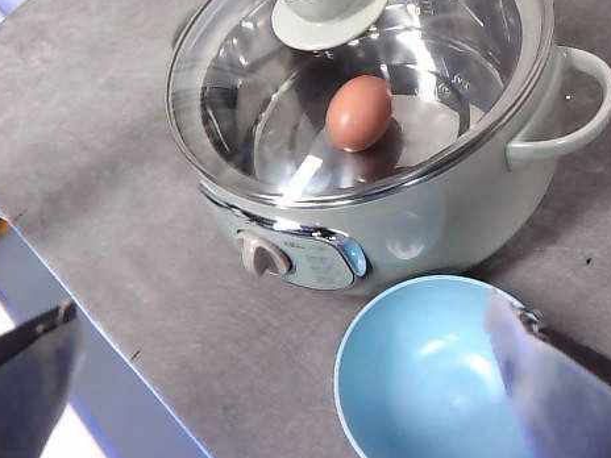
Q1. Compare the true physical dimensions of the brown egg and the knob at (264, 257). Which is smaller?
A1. knob

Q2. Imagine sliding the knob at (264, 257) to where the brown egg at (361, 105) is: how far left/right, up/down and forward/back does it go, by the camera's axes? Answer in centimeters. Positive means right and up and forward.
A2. 6.6, 10.1, 4.3

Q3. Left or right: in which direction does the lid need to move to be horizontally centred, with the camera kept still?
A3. left

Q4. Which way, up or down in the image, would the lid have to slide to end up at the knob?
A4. down

